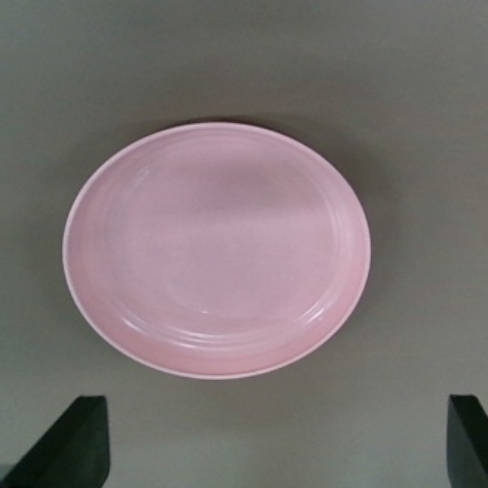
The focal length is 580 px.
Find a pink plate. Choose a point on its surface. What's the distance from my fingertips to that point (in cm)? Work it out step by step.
Where the fingertips would meet: at (280, 407), depth ≈ 16.4 cm
Pink plate: at (217, 242), depth ≈ 39.3 cm
Forward = object depth - fingertip depth = 39.3 - 16.4 = 22.9 cm
Right of the fingertips ≈ -5.7 cm
Down from the fingertips ≈ -2.7 cm
Straight-line distance = sqrt(forward^2 + right^2 + down^2) = sqrt(22.9^2 + (-5.7)^2 + (-2.7)^2) = 23.8 cm
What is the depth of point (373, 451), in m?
0.513
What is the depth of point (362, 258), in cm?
39.2
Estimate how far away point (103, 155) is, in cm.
36.1
